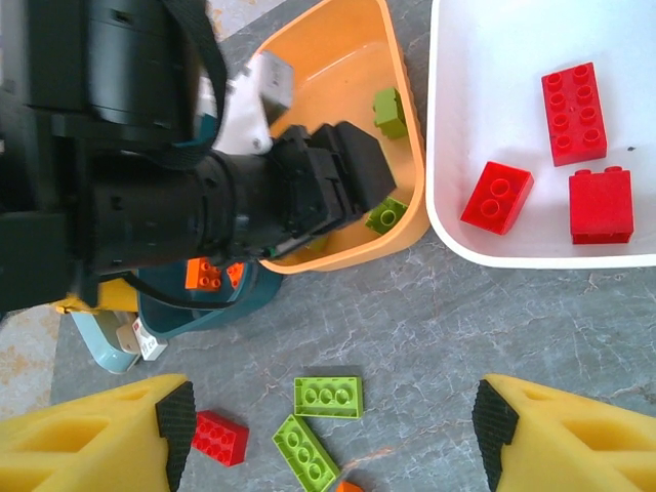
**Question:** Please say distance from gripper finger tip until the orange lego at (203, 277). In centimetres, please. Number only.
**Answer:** 36.4

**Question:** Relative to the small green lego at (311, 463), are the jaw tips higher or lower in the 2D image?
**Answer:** Higher.

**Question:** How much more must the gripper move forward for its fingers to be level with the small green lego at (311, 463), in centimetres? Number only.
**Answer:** 14.9

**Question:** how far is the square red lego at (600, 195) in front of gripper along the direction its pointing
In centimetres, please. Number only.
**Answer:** 16.1

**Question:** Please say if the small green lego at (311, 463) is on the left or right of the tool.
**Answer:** left

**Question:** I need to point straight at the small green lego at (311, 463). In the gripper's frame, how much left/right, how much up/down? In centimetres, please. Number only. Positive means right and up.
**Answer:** -1.8, -23.8

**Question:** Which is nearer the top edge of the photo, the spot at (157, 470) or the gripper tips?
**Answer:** The gripper tips.

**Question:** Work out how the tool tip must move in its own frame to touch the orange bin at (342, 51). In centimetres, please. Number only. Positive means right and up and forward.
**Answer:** 1.0, 7.0, 38.5

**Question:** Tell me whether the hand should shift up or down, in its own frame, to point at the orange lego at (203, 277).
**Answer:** down

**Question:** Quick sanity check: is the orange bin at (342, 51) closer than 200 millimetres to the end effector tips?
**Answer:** No.

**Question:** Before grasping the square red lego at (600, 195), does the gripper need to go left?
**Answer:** No.

